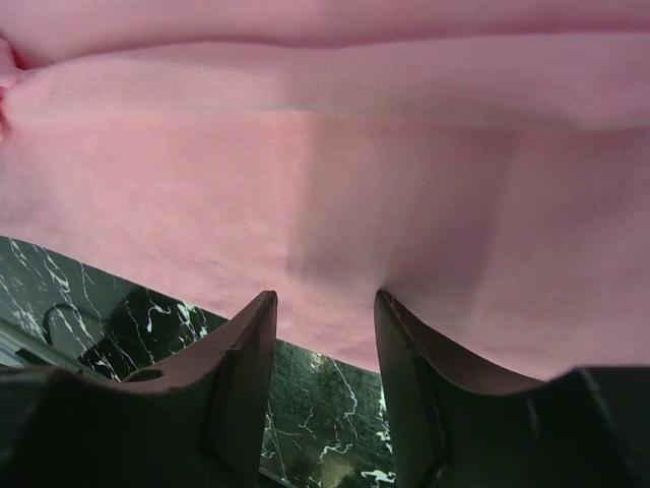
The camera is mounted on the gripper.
Question: Which lies at the greater depth: pixel (x=455, y=57) or pixel (x=580, y=364)? Tell me briefly.
Answer: Pixel (x=580, y=364) is deeper.

Question: Which is nearer to the camera, would you say: pixel (x=458, y=113) or pixel (x=86, y=282)? Tell me briefly.
Answer: It's pixel (x=458, y=113).

Question: Find the distance between pixel (x=96, y=241) and the camera. (in centimeters) Round it. Tell me briefly.
Answer: Looks like 24 cm.

Question: Camera distance of pixel (x=104, y=378)? (in centimeters) Round it. Tell me briefly.
Answer: Estimated at 41 cm.

